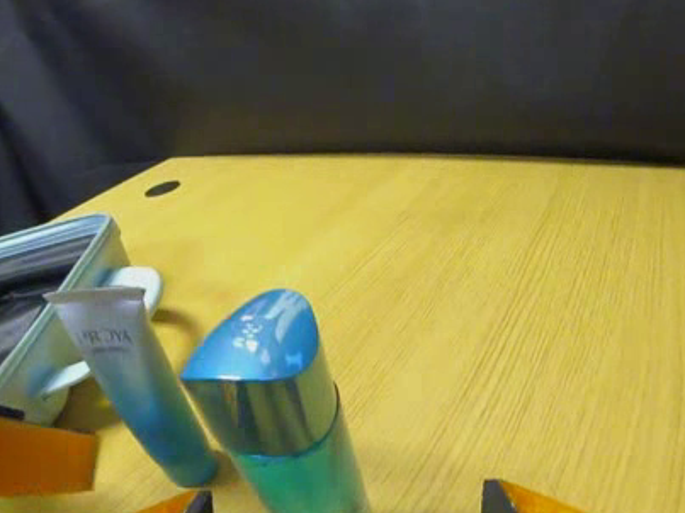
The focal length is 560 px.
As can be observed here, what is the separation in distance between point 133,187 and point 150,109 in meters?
0.158

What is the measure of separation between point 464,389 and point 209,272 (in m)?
0.289

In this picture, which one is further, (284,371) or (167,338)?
(167,338)

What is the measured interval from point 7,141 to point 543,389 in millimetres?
1242

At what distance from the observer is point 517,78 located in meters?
0.561

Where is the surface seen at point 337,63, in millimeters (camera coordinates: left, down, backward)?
(6, -276, -655)

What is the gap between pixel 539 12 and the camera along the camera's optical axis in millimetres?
502

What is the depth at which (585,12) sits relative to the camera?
1.566 feet

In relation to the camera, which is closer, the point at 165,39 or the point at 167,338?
the point at 167,338

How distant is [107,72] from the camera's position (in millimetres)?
850

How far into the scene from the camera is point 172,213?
68.1cm

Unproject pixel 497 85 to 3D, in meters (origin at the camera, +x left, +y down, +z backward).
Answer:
(-0.175, -0.220, -0.577)

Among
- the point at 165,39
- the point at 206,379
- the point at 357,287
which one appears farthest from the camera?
the point at 165,39

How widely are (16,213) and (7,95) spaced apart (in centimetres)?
31.8

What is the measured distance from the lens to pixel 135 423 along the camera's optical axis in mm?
243

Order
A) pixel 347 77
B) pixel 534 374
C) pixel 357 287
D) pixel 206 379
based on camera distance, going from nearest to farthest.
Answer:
pixel 206 379, pixel 534 374, pixel 357 287, pixel 347 77

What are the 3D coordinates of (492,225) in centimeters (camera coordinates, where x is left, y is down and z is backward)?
(-13.4, -3.2, -47.7)

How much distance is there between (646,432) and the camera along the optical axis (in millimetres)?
237

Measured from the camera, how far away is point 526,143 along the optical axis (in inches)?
23.67

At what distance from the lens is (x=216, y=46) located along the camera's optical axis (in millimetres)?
720

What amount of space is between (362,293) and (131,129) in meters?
0.706

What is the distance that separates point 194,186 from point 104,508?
583 mm

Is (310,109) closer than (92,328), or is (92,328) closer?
(92,328)
